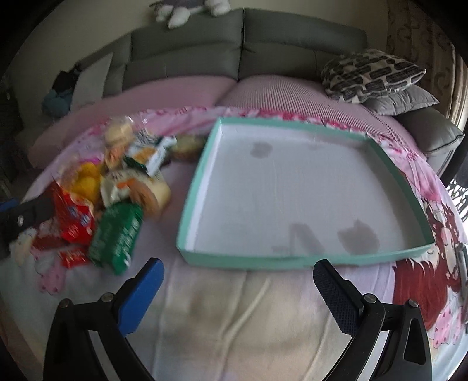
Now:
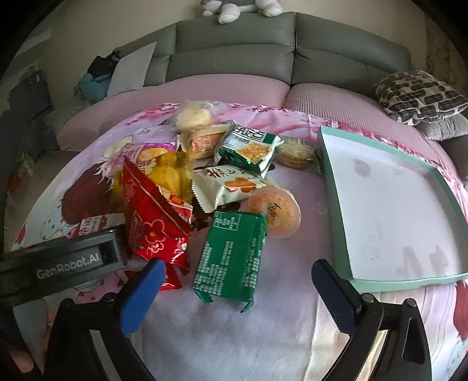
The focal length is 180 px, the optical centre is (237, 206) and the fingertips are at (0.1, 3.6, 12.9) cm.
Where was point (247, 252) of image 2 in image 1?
[118, 231]
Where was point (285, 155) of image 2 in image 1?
[175, 152]
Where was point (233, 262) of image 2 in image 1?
[109, 238]
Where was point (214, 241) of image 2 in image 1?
[102, 226]
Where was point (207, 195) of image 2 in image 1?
[108, 195]
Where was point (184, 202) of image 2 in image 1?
[87, 202]
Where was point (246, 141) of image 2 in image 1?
[142, 147]
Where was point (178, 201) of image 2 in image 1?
[82, 201]
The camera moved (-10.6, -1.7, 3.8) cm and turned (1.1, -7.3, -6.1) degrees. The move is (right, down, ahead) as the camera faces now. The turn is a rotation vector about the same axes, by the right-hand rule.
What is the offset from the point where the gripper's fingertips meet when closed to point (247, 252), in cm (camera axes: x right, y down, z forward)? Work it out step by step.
Same point in image 1: (118, 231)
Lens distortion: too large to triangulate
Depth ~ 12.2 cm
Right of the camera = (x - centre x) * depth / focal length = (247 - 237) * 12.2 / 180 = 0.7 cm
Down from the camera = (y - centre y) * depth / focal length = (252 - 206) * 12.2 / 180 = 3.1 cm
From the fingertips = (right, down, depth) - fingertips = (0.7, 3.1, 12.2) - (0.1, 3.6, 12.9) = (0.6, -0.5, -0.7) cm
If I closed now, would that point be between the fingertips? yes
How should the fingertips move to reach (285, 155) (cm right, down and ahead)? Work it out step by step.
Same point in image 1: (175, 152)
Lens distortion: too large to triangulate
Depth ~ 20.7 cm
Right of the camera ~ 5.8 cm
Down from the camera ~ -6.3 cm
From the fingertips = (right, down, depth) - fingertips = (5.8, -6.3, 20.7) - (0.1, 3.6, 12.9) = (5.7, -9.9, 7.8) cm
If I closed now, would that point be between the fingertips? no
